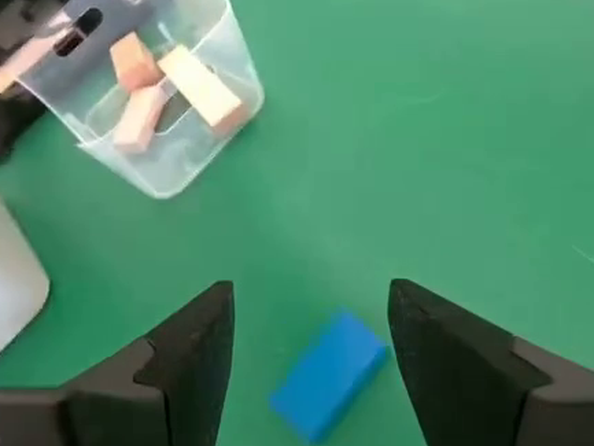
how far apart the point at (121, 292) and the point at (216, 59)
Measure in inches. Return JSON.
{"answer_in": 6.8}
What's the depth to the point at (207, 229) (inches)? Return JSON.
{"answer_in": 12.0}
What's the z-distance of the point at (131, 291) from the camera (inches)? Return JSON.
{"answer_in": 12.0}
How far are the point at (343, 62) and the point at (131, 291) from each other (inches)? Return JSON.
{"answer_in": 9.0}
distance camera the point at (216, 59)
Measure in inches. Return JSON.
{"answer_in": 11.3}
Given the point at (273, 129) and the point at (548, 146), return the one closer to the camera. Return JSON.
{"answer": "point at (548, 146)"}
